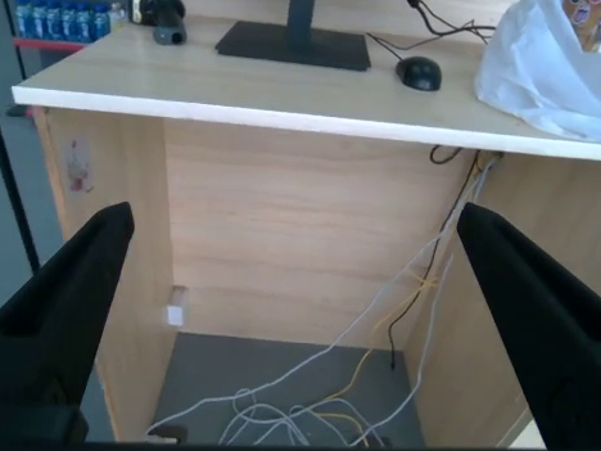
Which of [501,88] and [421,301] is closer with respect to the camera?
[501,88]

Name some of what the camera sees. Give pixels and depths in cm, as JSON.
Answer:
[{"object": "counter", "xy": [281, 103], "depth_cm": 47.0}]

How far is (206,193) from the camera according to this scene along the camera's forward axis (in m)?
1.028

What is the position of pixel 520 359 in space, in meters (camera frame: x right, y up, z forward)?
(0.052, -0.032, 0.104)

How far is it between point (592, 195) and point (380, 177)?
425mm

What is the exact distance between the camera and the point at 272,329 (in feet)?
4.363

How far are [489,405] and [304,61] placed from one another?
30.95 inches

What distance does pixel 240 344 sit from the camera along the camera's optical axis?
1319mm

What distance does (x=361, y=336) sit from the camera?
1.339 metres

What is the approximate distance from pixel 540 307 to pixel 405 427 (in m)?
1.261

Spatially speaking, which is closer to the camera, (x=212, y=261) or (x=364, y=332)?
(x=212, y=261)

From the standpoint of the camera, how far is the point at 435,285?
117.7 cm

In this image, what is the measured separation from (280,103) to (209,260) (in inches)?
29.86

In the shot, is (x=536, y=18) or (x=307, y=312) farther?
(x=307, y=312)

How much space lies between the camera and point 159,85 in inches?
18.68

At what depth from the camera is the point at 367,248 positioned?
1.148m

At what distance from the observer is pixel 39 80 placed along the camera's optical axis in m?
0.449

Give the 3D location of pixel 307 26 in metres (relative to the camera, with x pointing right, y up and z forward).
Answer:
(0.010, 0.309, 0.672)
